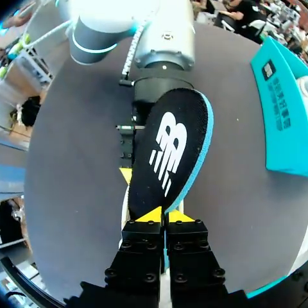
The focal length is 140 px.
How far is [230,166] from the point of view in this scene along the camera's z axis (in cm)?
24.2

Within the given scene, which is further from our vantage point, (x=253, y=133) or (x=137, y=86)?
(x=253, y=133)

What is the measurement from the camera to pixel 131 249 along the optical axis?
0.066 m

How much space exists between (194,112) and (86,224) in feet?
0.947

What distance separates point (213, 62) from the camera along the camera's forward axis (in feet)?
0.958

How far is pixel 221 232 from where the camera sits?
0.219 metres

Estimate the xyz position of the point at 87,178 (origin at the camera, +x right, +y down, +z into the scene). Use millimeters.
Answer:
(-137, 49, 251)

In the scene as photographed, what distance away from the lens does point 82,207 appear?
242mm

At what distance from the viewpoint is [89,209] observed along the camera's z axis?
24.0 centimetres

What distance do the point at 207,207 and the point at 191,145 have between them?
0.190 metres

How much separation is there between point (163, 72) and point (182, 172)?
134mm

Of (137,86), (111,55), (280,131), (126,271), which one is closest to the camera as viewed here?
(126,271)

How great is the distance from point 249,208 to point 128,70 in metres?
0.353

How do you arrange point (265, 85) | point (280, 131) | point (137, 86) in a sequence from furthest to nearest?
1. point (265, 85)
2. point (280, 131)
3. point (137, 86)

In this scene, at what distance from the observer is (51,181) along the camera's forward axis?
0.833 feet

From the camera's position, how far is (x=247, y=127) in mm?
255

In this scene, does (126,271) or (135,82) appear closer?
(126,271)

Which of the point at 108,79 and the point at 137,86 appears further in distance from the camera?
the point at 108,79

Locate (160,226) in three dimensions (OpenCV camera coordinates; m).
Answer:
(0.003, 0.048, 0.081)

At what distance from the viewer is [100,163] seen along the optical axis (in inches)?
10.05

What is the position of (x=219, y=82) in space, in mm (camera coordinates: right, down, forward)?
(160, -183, 278)

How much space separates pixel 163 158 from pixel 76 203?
0.792 ft

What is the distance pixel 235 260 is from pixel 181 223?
292 millimetres
